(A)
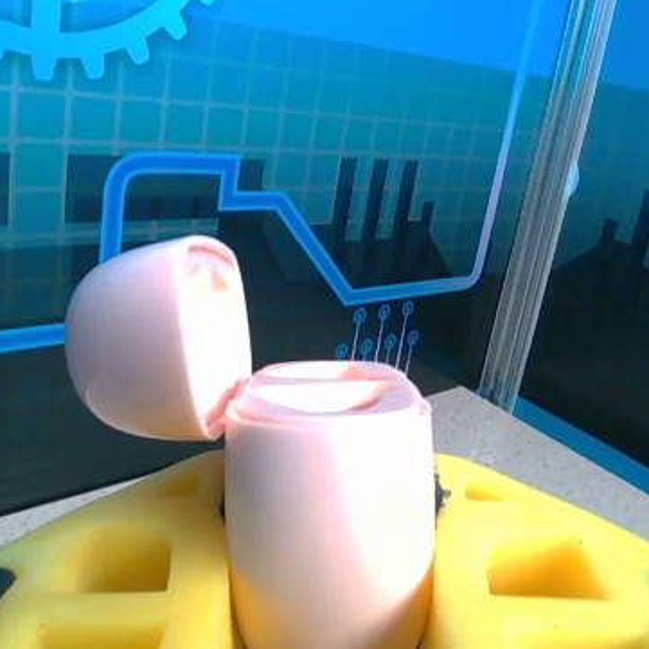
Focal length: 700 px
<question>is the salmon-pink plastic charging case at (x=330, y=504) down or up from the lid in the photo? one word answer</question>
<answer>down</answer>
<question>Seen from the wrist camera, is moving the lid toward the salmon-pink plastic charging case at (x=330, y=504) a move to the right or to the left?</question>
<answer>right</answer>
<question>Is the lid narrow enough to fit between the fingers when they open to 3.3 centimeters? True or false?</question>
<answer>true</answer>
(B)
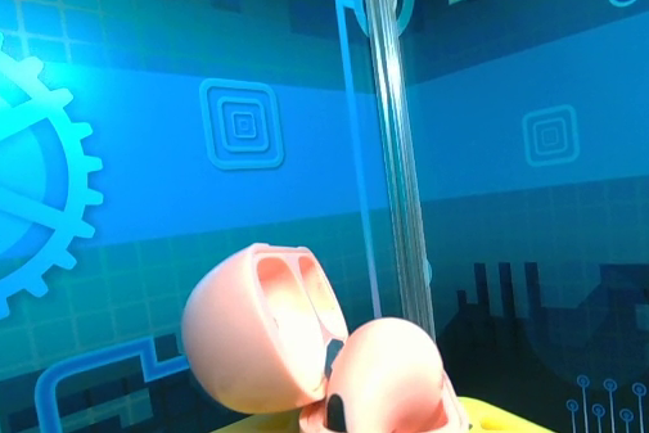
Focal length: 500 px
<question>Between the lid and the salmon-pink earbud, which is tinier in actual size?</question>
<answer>the salmon-pink earbud</answer>
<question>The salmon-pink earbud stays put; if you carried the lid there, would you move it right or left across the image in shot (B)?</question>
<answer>right</answer>
